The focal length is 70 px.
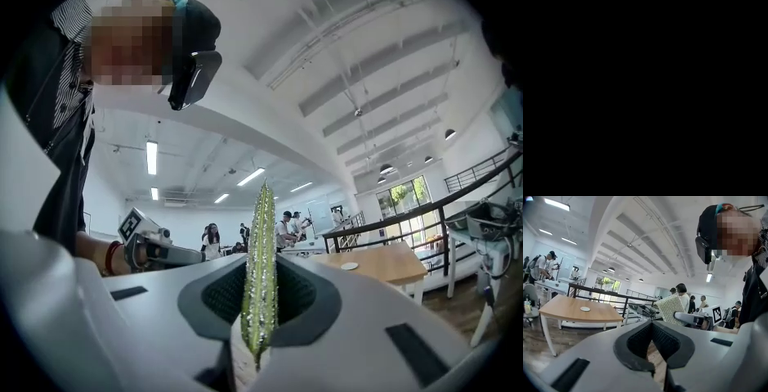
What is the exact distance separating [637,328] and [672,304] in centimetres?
17.0

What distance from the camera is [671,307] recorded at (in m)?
0.22

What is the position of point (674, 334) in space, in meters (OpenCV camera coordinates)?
(0.031, 0.045, 0.064)

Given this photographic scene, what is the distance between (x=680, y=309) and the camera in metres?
0.21

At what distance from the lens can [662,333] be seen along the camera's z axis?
0.08 m

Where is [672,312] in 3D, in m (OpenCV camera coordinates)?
(0.092, 0.063, 0.214)

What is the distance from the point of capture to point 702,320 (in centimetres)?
16.8

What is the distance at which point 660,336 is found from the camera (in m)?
0.08

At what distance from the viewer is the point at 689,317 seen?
0.591 feet

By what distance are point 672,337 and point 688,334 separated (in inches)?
0.72

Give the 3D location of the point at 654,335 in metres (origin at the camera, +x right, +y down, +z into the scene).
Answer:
(0.013, 0.066, 0.098)

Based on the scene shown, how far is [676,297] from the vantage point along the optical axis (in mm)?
222

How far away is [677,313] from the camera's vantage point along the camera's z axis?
201 millimetres

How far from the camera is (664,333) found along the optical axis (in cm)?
7.4
